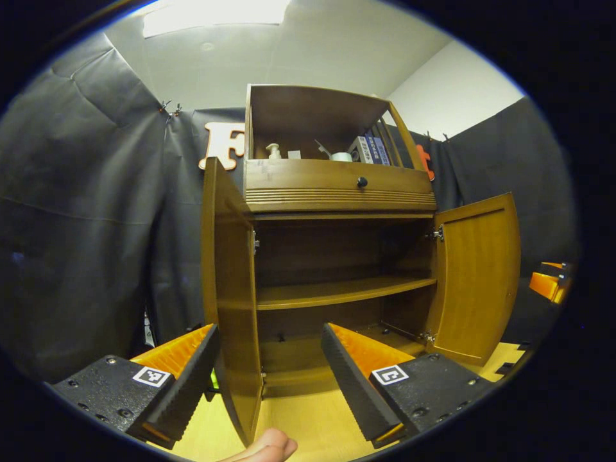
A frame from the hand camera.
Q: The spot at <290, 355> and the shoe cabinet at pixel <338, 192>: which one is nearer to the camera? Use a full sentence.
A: Between the spot at <290, 355> and the shoe cabinet at pixel <338, 192>, the one that comes first in depth is the shoe cabinet at pixel <338, 192>.
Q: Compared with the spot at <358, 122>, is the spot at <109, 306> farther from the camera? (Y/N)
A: N
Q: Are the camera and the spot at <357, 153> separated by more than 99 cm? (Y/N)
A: N
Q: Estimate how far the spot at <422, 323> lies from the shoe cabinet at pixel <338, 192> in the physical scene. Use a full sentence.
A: The shoe cabinet at pixel <338, 192> and the spot at <422, 323> sit about 57.1 cm from each other.
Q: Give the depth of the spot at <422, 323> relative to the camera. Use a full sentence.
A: Looking through the camera, the spot at <422, 323> is about 56.4 cm away.
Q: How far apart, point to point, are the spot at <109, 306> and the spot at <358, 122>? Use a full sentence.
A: A string stretched from the spot at <109, 306> to the spot at <358, 122> would measure 116.9 cm.
